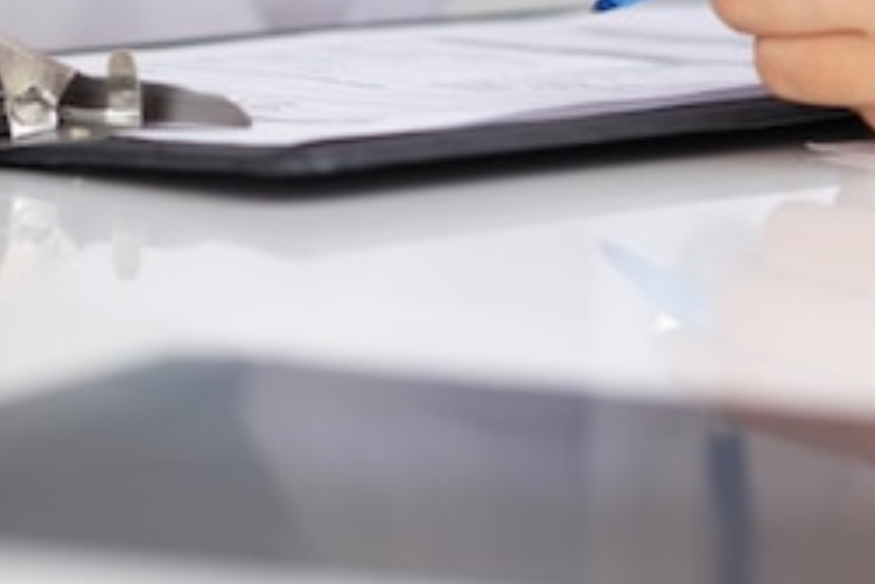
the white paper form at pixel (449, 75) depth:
1227 millimetres.
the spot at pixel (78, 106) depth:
1165 millimetres.
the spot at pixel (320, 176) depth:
1097 millimetres.
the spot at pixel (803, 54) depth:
1173 millimetres.
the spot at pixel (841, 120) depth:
1209 millimetres.
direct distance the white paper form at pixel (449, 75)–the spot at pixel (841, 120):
104 millimetres.
